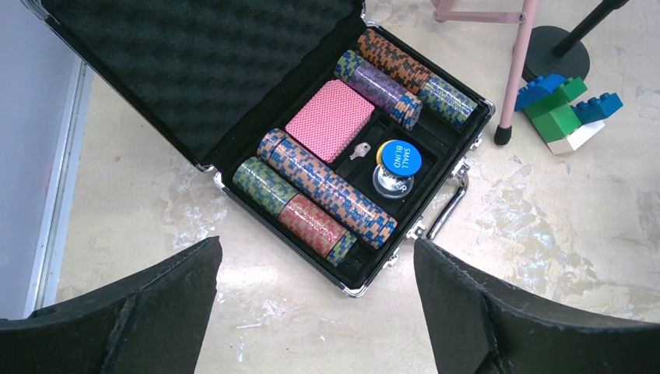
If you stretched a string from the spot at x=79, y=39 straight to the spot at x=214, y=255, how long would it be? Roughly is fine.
~21 cm
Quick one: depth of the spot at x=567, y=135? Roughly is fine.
~42 cm
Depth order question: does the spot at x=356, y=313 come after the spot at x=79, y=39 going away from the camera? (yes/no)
Yes
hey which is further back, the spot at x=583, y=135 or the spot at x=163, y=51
The spot at x=583, y=135
